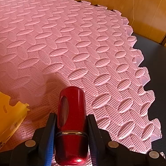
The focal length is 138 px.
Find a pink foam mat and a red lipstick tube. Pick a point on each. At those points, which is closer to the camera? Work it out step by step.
Pink foam mat: pixel (30, 51), depth ≈ 17.6 cm
Red lipstick tube: pixel (71, 124), depth ≈ 10.2 cm
Comparison: 10.2 < 17.6
Closer: red lipstick tube
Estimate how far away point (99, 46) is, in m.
0.211
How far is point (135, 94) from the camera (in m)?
0.167
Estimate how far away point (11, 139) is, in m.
0.108
